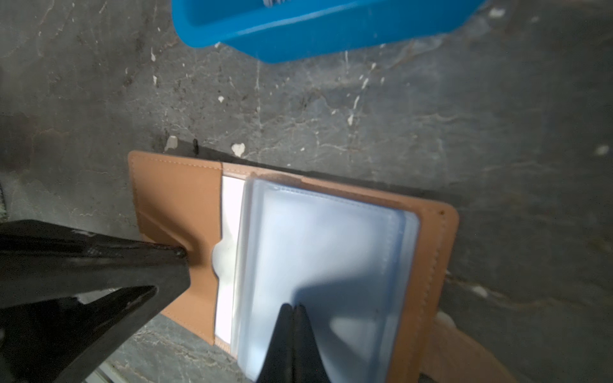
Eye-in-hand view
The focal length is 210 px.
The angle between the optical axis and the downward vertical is 22 degrees.
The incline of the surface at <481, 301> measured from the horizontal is 0 degrees.
